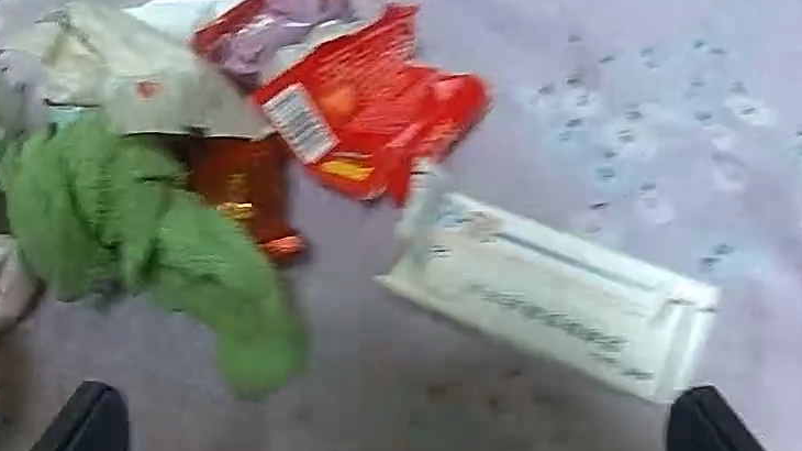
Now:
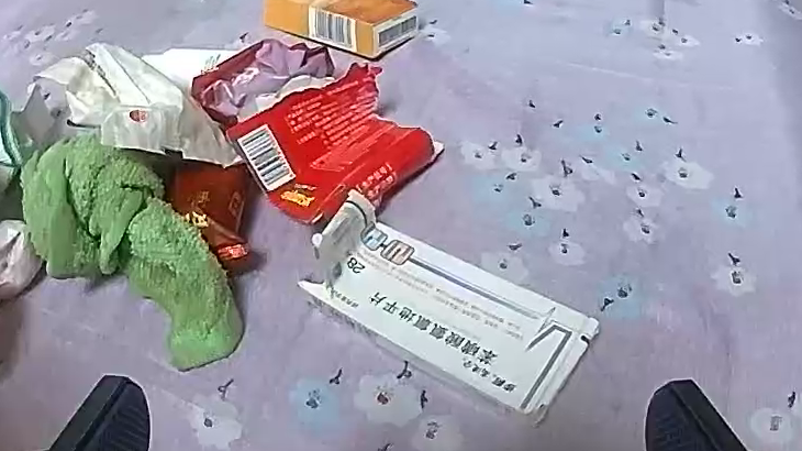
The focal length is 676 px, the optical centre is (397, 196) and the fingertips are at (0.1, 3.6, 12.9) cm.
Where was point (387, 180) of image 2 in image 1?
[447, 140]
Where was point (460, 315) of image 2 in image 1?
[570, 296]
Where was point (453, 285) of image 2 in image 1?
[553, 261]
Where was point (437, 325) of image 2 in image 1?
[547, 311]
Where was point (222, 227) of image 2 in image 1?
[265, 215]
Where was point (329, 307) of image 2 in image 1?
[414, 303]
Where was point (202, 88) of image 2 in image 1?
[207, 45]
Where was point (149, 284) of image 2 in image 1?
[185, 297]
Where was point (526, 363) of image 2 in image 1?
[653, 345]
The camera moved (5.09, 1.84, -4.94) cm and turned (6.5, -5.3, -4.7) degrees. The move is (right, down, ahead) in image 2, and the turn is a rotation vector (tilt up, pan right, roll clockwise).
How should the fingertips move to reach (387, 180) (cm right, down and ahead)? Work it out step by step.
Same point in image 1: (447, 140)
Lens distortion: small
Without the rotation = (447, 140) rotated by (-6.5, 5.3, 4.7) degrees = (512, 223)
Disparity in x = 512 - 387 = 125 px
Pixels from centre = 512 - 397 = 115 px
Depth = (focal length * move right - pixels from centre * move ahead) / disparity = (676 * 5.09 - 115 * (-4.94)) / 125 = (3440.84 - (-568.1)) / 125 = 4008.94 / 125 = 32.1 cm
Right of the camera = (x - centre x) * depth / focal length = (387 - 397) * 32.1 / 676 = -0.5 cm
Down from the camera = (y - centre y) * depth / focal length = (180 - 196) * 32.1 / 676 = -0.8 cm
Offset = (right, down, depth) - fingertips = (-0.5, -0.8, 32.1) - (0.1, 3.6, 12.9) = (-0.6, -4.4, 19.2) cm
Between the fingers? no
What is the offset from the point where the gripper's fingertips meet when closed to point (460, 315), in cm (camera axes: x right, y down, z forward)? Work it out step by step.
Same point in image 1: (570, 296)
Lens distortion: small
Without the rotation = (570, 296) rotated by (-6.5, 5.3, 4.7) degrees = (631, 398)
Disparity in x = 631 - 460 = 171 px
Pixels from centre = 631 - 397 = 234 px
Depth = (focal length * move right - pixels from centre * move ahead) / disparity = (676 * 5.09 - 234 * (-4.94)) / 171 = (3440.84 - (-1155.96)) / 171 = 4596.8 / 171 = 26.9 cm
Right of the camera = (x - centre x) * depth / focal length = (460 - 397) * 26.9 / 676 = 2.5 cm
Down from the camera = (y - centre y) * depth / focal length = (315 - 196) * 26.9 / 676 = 4.7 cm
Offset = (right, down, depth) - fingertips = (2.5, 4.7, 26.9) - (0.1, 3.6, 12.9) = (2.4, 1.1, 14.0) cm
Between the fingers? no
